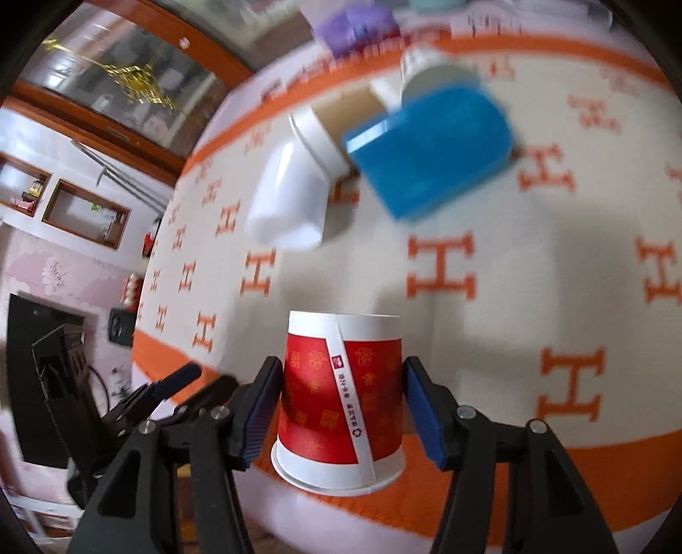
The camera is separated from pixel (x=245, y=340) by 23.3 centimeters.
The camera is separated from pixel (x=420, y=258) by 16.6 centimeters.
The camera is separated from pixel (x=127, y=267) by 118.3 centimeters.
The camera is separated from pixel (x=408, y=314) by 16.1 centimeters.
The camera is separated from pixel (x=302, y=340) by 10.6 centimeters.
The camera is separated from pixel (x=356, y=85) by 25.6 centimeters.
